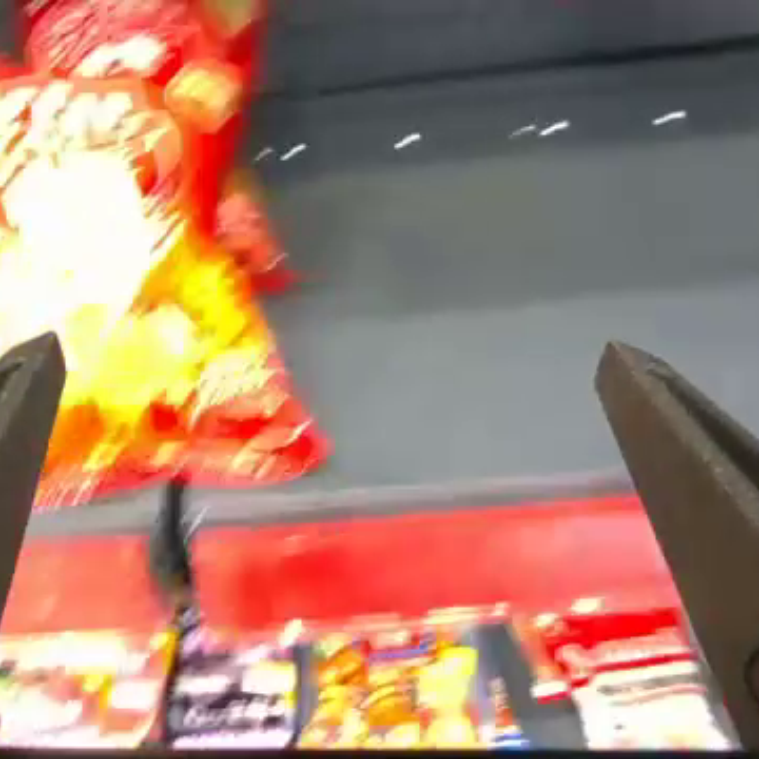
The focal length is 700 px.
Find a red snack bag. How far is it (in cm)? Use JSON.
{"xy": [70, 251], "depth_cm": 22.8}
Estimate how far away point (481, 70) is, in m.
0.417
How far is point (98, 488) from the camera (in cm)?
24.5
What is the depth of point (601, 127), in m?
0.435
